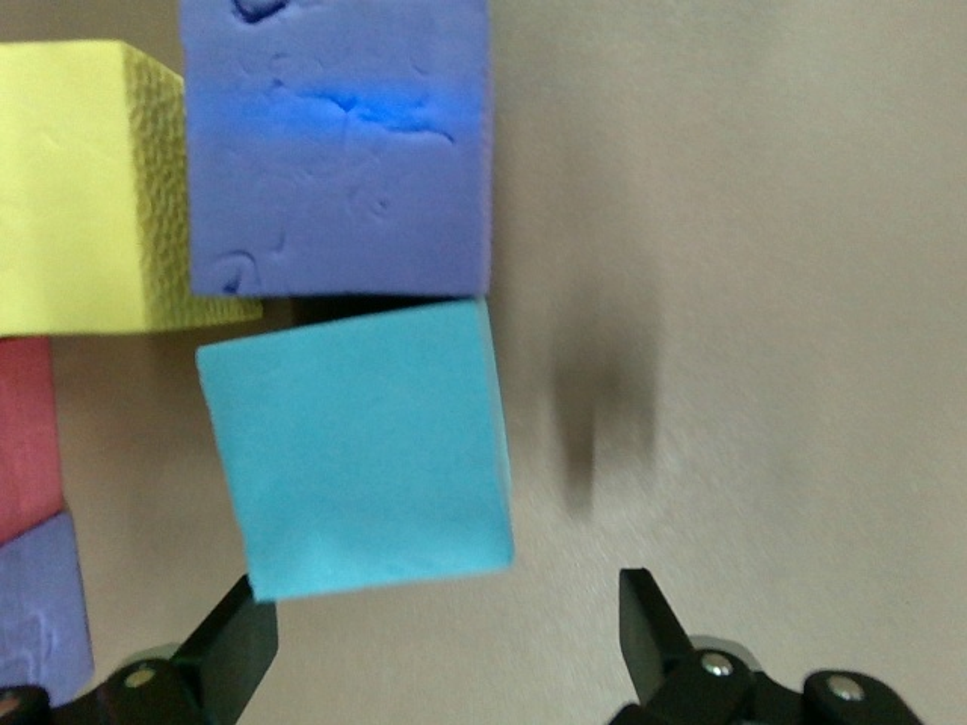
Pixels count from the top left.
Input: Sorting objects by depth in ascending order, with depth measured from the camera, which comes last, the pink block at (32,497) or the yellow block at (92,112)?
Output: the pink block
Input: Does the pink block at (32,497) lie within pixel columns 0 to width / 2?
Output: yes
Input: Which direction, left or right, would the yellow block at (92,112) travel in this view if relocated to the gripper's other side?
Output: right
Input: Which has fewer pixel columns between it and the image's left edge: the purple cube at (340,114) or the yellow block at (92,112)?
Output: the yellow block
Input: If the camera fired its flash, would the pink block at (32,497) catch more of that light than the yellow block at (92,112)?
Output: no
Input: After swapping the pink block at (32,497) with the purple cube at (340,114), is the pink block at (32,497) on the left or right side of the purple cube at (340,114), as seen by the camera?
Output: right
